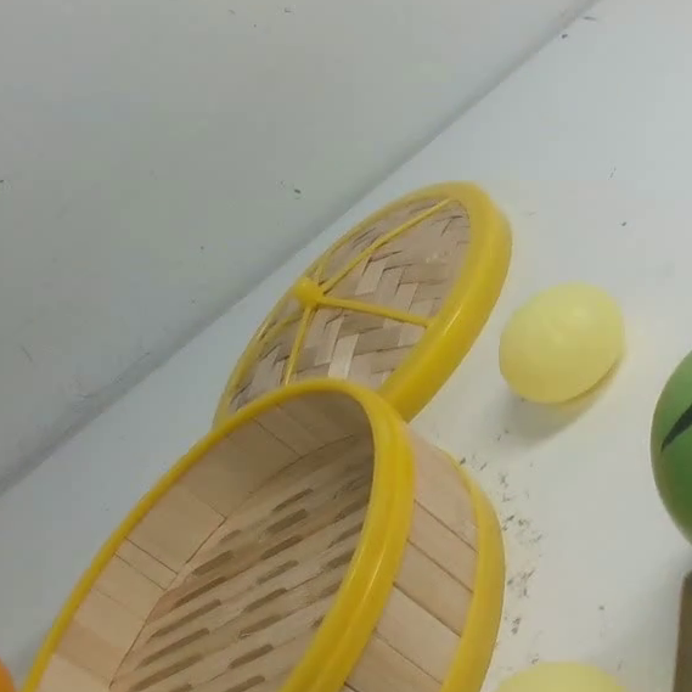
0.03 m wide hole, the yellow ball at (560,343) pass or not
nope
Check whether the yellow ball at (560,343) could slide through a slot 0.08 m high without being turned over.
yep
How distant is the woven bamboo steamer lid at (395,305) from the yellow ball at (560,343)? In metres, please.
The yellow ball at (560,343) and the woven bamboo steamer lid at (395,305) sit about 0.155 m from each other.
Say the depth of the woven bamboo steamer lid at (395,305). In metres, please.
The z-distance from the camera to the woven bamboo steamer lid at (395,305) is 0.571 m.
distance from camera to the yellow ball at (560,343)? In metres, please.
The yellow ball at (560,343) appears at a camera distance of 0.433 m.
